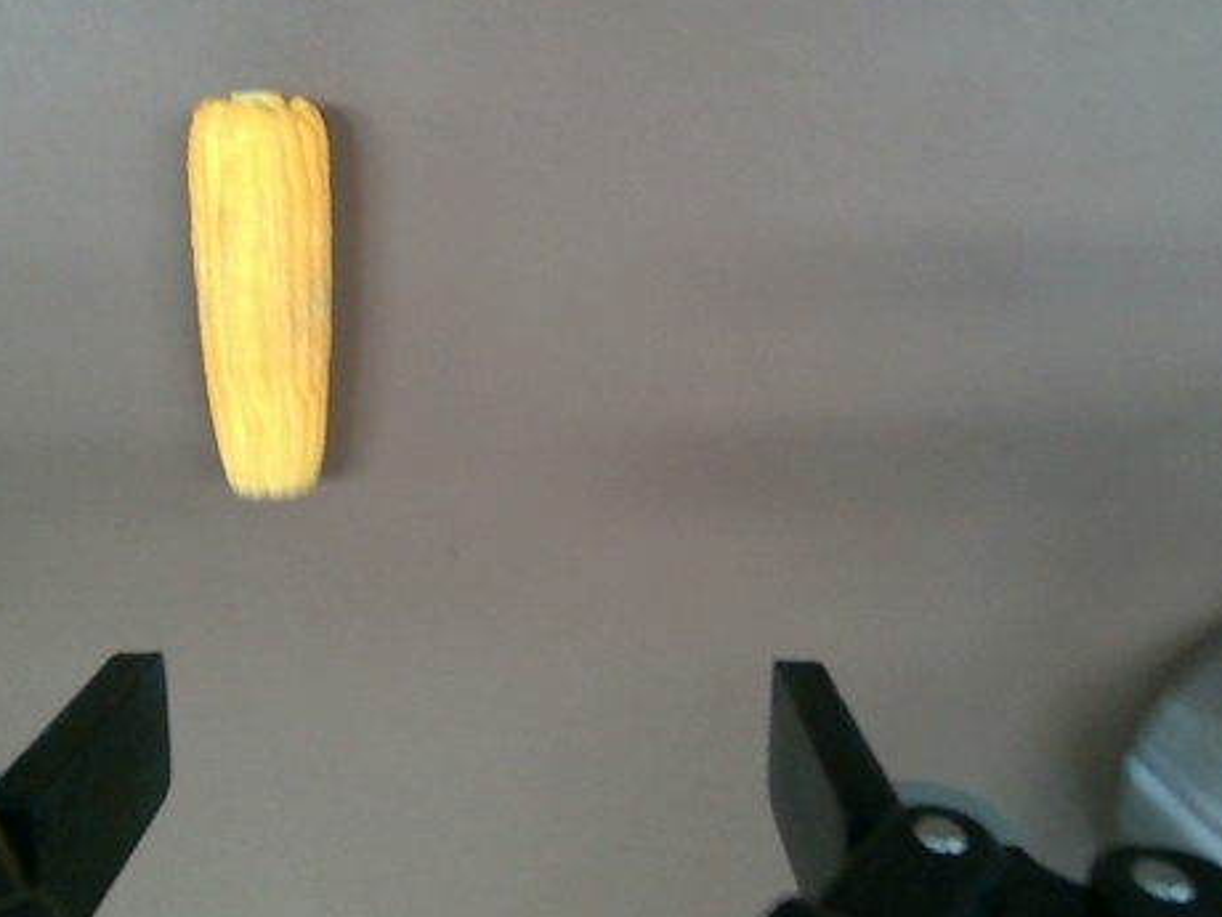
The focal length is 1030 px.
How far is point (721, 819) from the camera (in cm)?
47.8
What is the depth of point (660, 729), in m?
0.467
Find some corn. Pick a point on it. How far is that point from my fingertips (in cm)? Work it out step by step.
Where the fingertips would meet: at (478, 684), depth ≈ 16.4 cm
Corn: at (259, 144), depth ≈ 36.8 cm
Forward = object depth − fingertip depth = 36.8 − 16.4 = 20.4 cm
Right of the fingertips ≈ -9.2 cm
Down from the fingertips ≈ -11.9 cm
Distance = √(forward² + right² + down²) = √(20.4² + (-9.2)² + (-11.9)²) = 25.3 cm
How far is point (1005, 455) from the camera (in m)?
0.440
